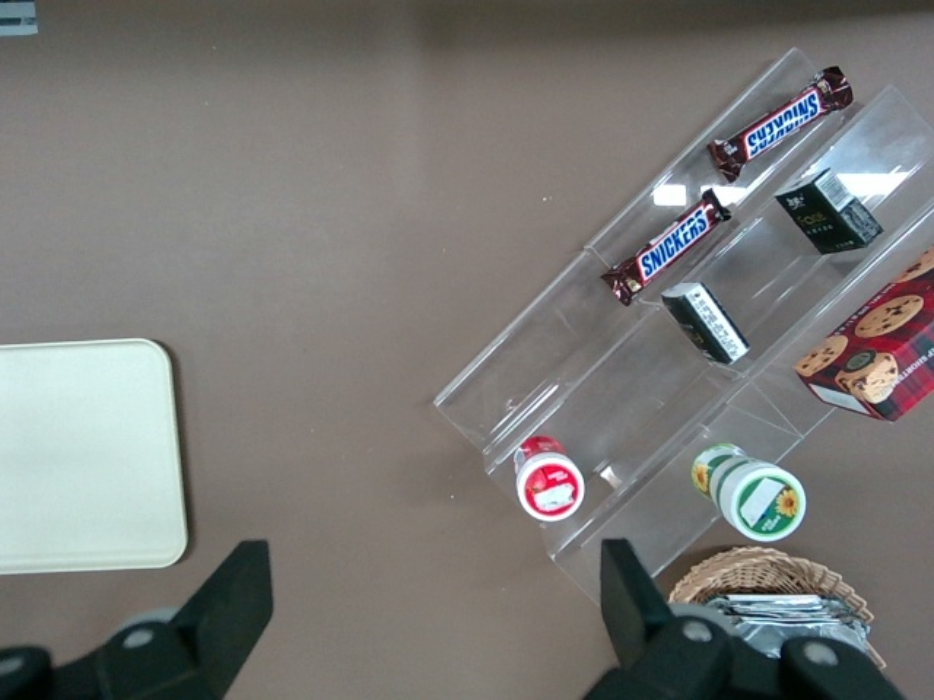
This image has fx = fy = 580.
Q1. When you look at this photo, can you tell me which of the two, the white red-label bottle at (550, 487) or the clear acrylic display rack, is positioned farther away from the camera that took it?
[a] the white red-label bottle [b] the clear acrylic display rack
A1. b

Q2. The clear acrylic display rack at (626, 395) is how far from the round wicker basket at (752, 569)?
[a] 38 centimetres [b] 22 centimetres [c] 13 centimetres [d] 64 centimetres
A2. b

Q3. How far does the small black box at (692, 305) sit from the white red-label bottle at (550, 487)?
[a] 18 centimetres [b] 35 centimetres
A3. a

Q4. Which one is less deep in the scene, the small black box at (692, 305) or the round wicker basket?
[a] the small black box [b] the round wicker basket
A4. a

